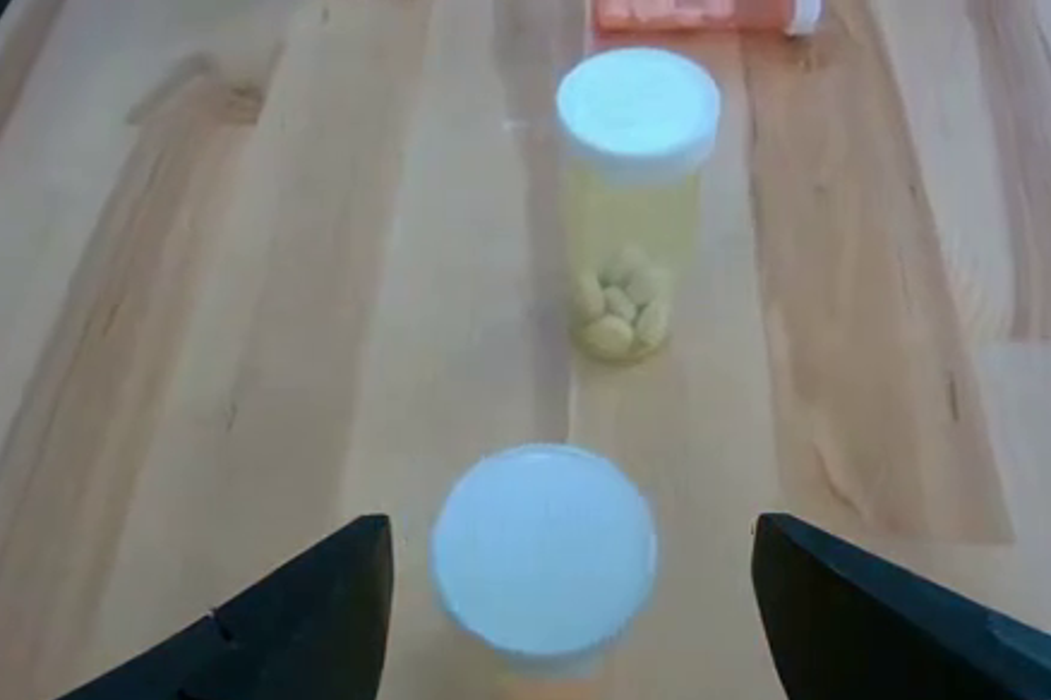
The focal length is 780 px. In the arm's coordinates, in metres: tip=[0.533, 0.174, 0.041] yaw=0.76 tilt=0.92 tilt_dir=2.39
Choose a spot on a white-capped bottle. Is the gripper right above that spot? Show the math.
White-capped bottle: pixel (543, 557)
Going straight down, the gripper lands at: (592, 552)
Error right in the image ~ -0.005 m
Error up in the image ~ -0.007 m
Image right, in the arm's axes = (cos(yaw), sin(yaw)) = (cos(0.76), sin(0.76)) = (0.725, 0.689)
Image up, in the arm's axes = (-sin(yaw), cos(yaw)) = (-0.689, 0.725)
Move = error right * image right + error up * image up = -0.005 * (0.725, 0.689) + (-0.007) * (-0.689, 0.725) = (0.001, -0.009) m
Target = tip + move = (0.533, 0.174) + (0.001, -0.009) = (0.534, 0.165) m
Distance to move = sqrt(0.001**2 + (-0.009)**2) = 0.009 m
Lined up (within 0.02 m)? 0.009 < 0.02, so yes
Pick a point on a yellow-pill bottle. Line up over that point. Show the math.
Yellow-pill bottle: pixel (637, 176)
Going straight down, the gripper lands at: (592, 552)
Error right in the image ~ 0.011 m
Error up in the image ~ 0.060 m
Image right, in the arm's axes = (cos(yaw), sin(yaw)) = (cos(0.76), sin(0.76)) = (0.725, 0.689)
Image up, in the arm's axes = (-sin(yaw), cos(yaw)) = (-0.689, 0.725)
Move = error right * image right + error up * image up = 0.011 * (0.725, 0.689) + 0.060 * (-0.689, 0.725) = (-0.033, 0.051) m
Target = tip + move = (0.533, 0.174) + (-0.033, 0.051) = (0.500, 0.225) m
Distance to move = sqrt((-0.033)**2 + 0.051**2) = 0.061 m
Lined up to begin with (within 0.02 m)? 0.061 >= 0.02, so no
